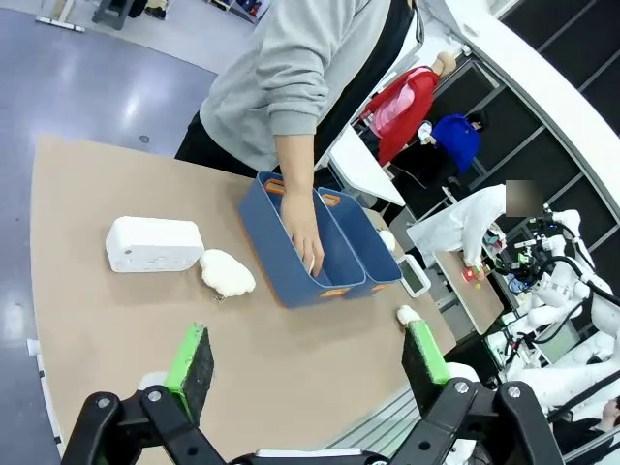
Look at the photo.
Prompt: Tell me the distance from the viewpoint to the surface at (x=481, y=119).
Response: 3.164 metres

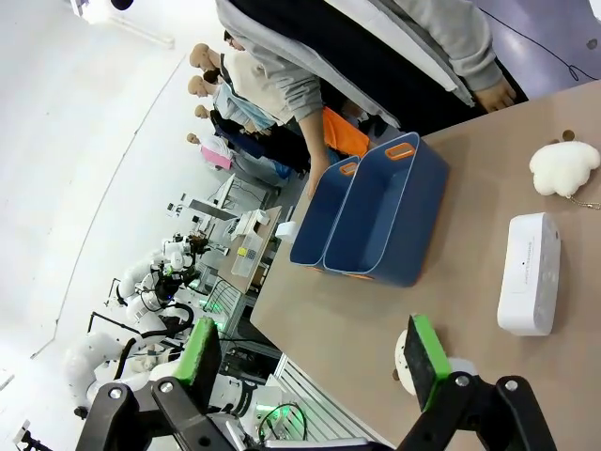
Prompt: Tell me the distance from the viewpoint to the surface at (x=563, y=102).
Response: 0.392 metres

